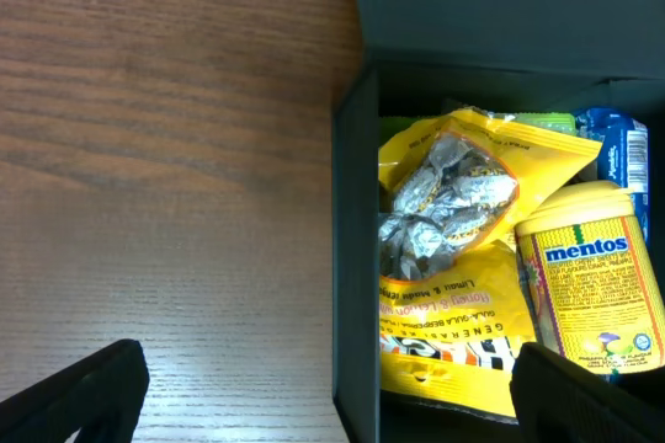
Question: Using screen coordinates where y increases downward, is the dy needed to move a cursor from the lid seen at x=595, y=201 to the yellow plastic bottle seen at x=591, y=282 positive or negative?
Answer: Positive

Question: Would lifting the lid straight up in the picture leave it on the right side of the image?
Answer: Yes

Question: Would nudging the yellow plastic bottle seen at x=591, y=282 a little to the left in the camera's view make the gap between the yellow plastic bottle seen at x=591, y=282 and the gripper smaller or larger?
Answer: Smaller

